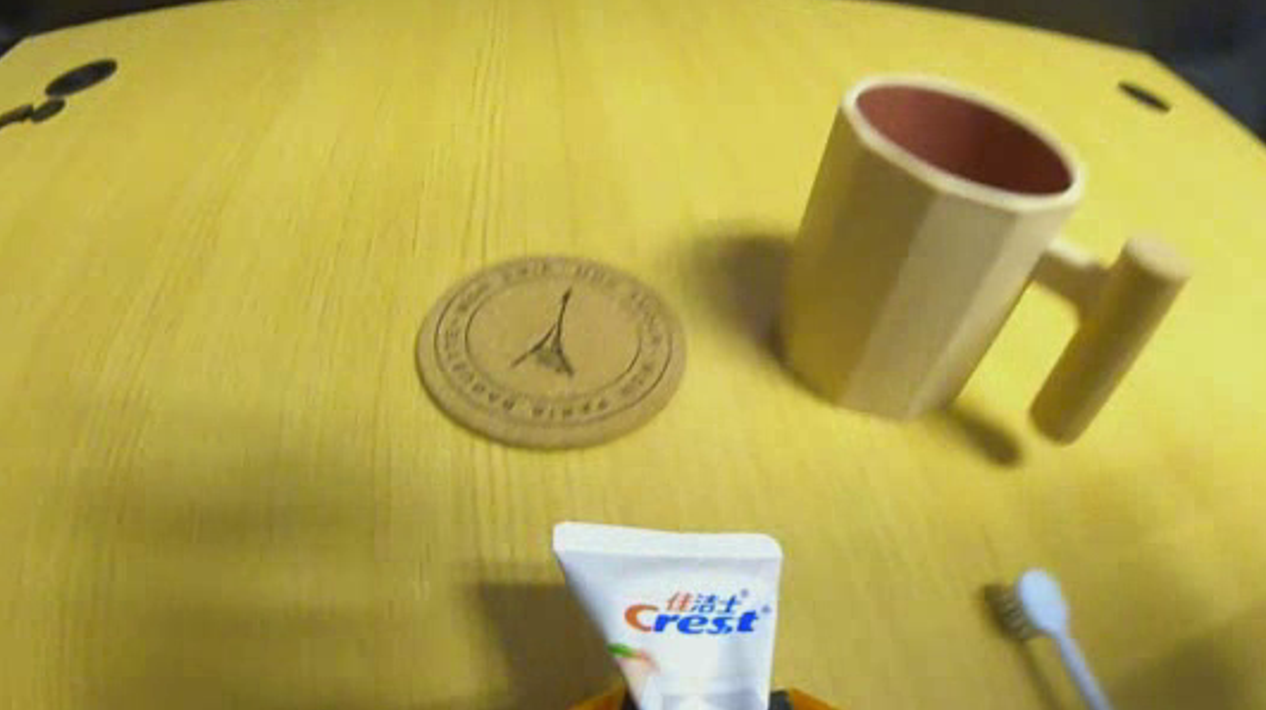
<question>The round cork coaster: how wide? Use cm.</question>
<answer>9.2 centimeters</answer>
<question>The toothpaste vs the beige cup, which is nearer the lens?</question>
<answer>the toothpaste</answer>
